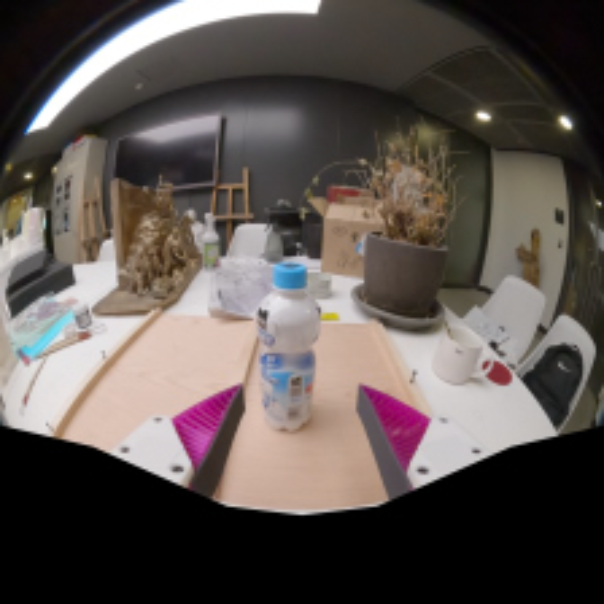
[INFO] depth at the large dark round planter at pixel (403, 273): 495 mm.
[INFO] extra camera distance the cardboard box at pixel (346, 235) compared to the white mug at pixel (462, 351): 513 mm.
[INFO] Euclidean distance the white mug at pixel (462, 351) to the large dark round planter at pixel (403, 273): 230 mm.
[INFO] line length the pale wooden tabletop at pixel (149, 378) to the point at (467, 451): 422 mm.
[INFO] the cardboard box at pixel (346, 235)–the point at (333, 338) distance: 484 mm.
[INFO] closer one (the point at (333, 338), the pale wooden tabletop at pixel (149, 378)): The pale wooden tabletop at pixel (149, 378).
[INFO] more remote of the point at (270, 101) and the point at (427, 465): The point at (270, 101).
